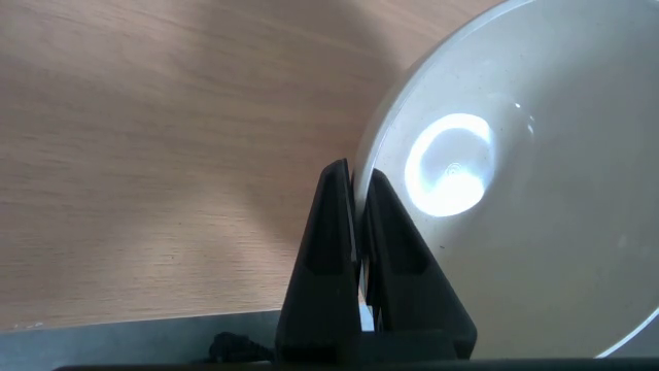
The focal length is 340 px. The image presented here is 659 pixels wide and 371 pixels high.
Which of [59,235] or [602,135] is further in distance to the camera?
[602,135]

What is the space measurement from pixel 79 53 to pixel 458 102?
16.9 centimetres

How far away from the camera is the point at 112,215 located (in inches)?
4.72

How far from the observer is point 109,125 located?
12.6 centimetres

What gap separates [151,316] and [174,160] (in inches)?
2.35

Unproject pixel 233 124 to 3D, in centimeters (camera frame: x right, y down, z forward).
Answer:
(-4.3, -2.9, 15.1)

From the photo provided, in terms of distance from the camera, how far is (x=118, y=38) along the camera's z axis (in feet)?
0.441

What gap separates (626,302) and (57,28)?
27.7 centimetres

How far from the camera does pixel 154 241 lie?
0.125m

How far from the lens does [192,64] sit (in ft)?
0.483

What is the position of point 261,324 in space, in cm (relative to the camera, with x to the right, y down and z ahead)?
(-2.8, 5.6, 14.1)

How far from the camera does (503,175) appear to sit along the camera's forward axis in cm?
19.8

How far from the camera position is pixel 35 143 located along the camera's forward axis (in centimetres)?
11.3

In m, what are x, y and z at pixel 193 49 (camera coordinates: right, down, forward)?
(-0.060, -0.062, 0.149)

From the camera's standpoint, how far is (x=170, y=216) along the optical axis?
0.129m

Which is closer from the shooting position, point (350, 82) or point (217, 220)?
point (217, 220)

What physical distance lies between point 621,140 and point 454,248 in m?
0.100

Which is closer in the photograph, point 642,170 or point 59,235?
point 59,235

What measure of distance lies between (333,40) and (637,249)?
7.63 inches

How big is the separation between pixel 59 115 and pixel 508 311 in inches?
8.70

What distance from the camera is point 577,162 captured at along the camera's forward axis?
18.5 centimetres
